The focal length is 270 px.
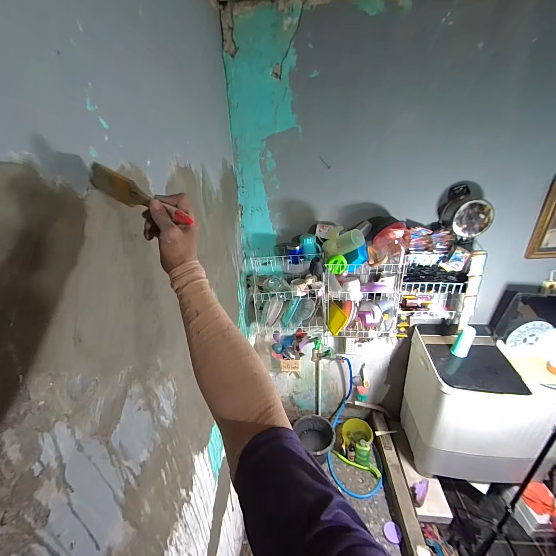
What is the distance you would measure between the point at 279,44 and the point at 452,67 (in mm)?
771

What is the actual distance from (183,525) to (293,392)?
1.47 meters

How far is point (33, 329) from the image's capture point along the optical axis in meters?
0.34

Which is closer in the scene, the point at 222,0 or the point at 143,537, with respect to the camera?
the point at 143,537

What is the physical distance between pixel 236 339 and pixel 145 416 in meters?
0.38

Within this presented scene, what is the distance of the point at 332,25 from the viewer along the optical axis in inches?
43.12

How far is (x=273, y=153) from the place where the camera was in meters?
1.36

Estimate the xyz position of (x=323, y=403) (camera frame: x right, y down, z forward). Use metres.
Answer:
(0.373, 1.030, 2.174)

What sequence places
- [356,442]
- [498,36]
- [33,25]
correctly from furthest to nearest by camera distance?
1. [356,442]
2. [498,36]
3. [33,25]

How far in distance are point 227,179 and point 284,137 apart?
36.2 centimetres

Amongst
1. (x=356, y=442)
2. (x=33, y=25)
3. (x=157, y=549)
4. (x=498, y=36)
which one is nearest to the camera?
(x=33, y=25)

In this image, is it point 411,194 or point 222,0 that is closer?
point 222,0

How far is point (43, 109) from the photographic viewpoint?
1.177 ft

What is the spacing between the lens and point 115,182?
0.41 m

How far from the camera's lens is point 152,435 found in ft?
1.99

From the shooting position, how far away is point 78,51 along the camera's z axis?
1.379 ft

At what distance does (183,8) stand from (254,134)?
576 mm

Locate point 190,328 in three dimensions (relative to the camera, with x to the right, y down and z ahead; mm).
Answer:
(-126, 73, 383)

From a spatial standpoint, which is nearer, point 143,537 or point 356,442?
point 143,537

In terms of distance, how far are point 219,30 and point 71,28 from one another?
981 millimetres

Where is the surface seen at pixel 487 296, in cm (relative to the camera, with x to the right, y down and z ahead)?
(130.3, 11.7, 165.2)

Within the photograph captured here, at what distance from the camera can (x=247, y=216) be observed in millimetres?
1539

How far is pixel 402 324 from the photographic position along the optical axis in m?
1.62
